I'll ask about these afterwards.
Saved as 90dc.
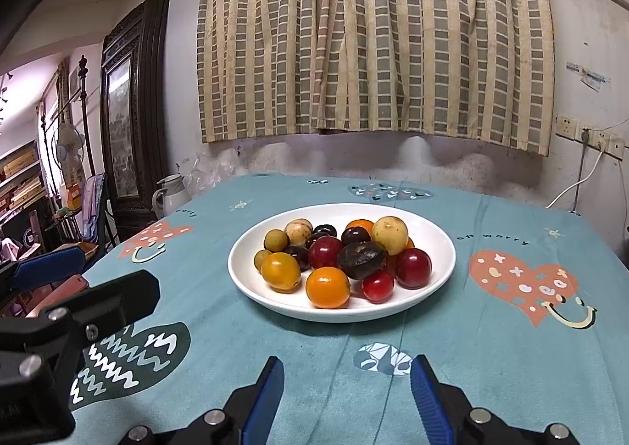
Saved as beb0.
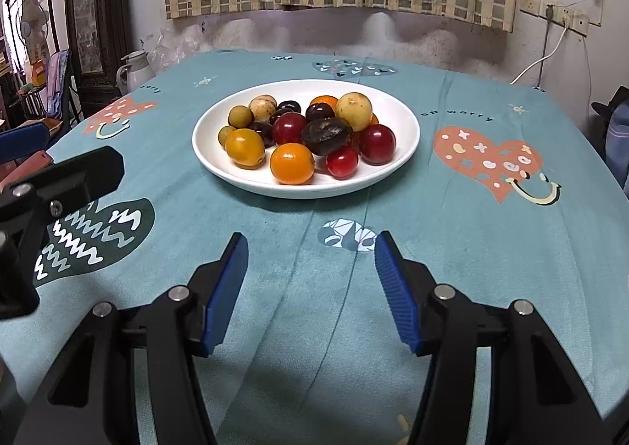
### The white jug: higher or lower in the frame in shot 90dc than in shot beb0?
lower

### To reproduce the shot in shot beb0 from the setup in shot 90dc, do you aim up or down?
down

